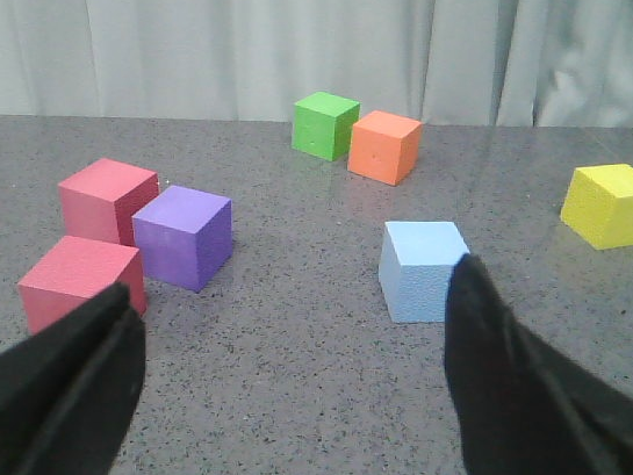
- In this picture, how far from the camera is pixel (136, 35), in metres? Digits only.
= 0.715
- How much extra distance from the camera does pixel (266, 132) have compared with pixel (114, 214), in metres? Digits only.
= 0.269
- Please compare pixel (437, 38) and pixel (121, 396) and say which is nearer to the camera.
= pixel (121, 396)
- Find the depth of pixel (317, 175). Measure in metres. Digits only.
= 0.660
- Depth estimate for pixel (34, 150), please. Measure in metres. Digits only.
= 0.677
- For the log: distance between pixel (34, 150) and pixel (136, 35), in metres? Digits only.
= 0.192
